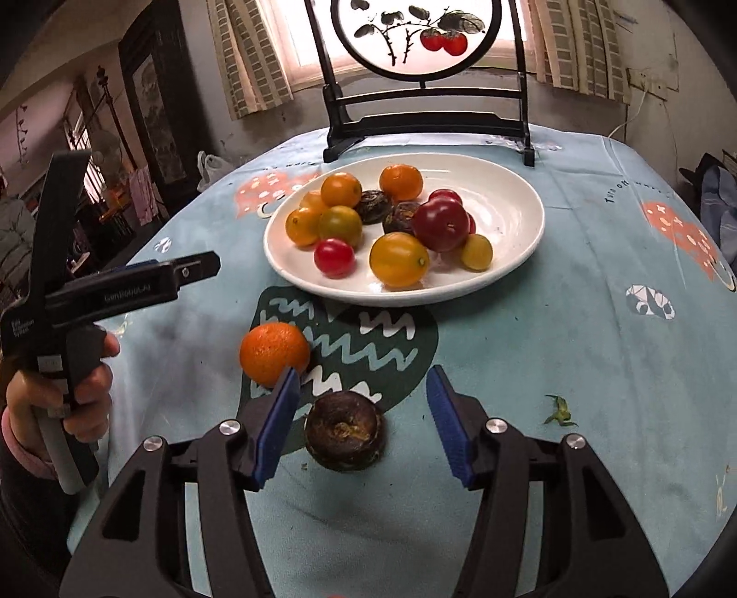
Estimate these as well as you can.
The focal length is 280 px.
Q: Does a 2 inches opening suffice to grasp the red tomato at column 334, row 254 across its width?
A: Yes.
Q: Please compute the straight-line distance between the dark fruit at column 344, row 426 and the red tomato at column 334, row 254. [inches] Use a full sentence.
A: The real-world distance between the dark fruit at column 344, row 426 and the red tomato at column 334, row 254 is approximately 4.9 inches.
